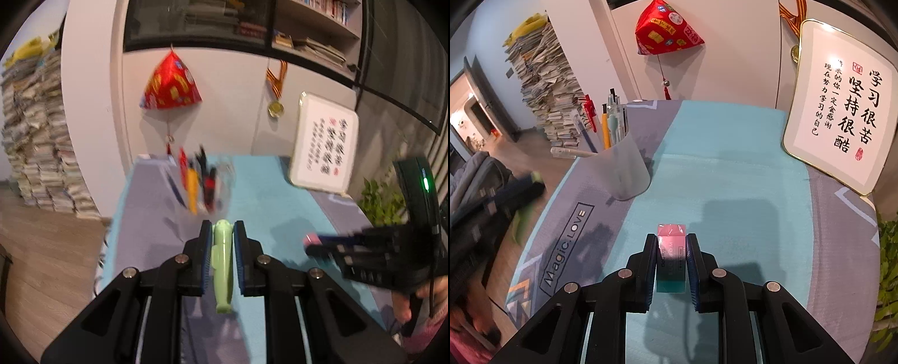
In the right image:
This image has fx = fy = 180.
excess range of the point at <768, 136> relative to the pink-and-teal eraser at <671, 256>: 17.3 cm
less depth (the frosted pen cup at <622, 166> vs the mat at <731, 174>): The frosted pen cup
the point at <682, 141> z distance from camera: 31.1 cm
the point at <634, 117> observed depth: 40.0 cm
